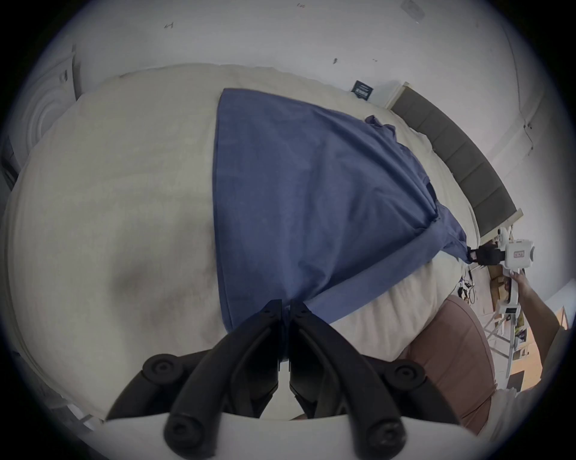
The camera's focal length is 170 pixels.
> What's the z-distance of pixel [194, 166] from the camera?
17 cm
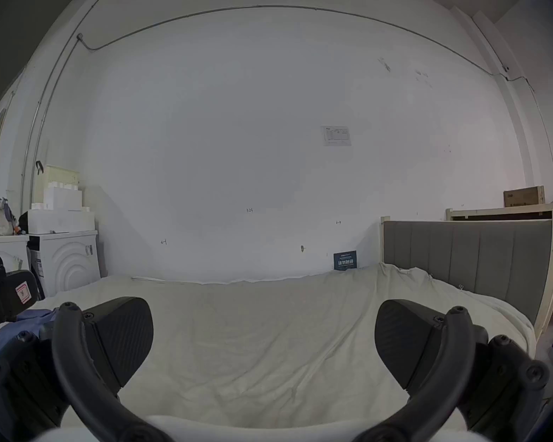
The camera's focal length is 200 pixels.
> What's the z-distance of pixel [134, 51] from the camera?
122 cm
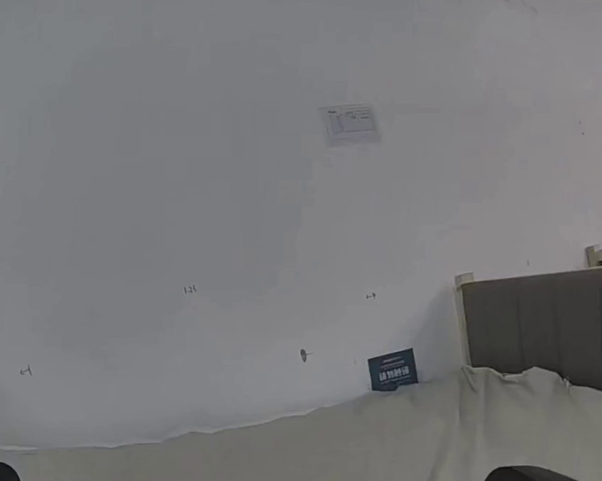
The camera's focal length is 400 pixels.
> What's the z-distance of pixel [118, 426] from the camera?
116 cm
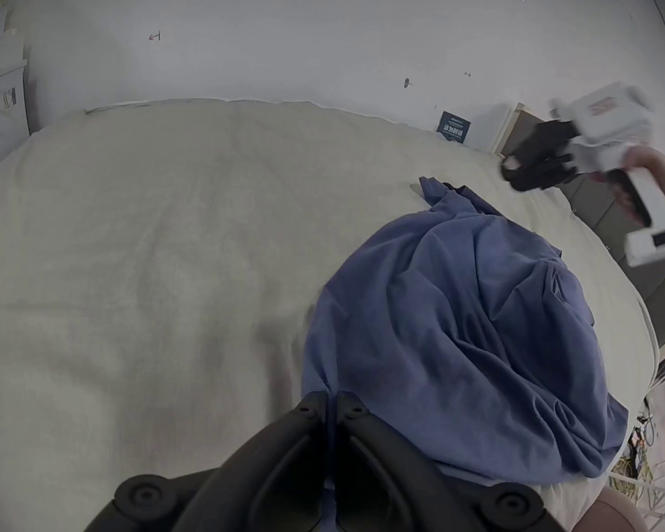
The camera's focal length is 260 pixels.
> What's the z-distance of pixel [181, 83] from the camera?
70 cm
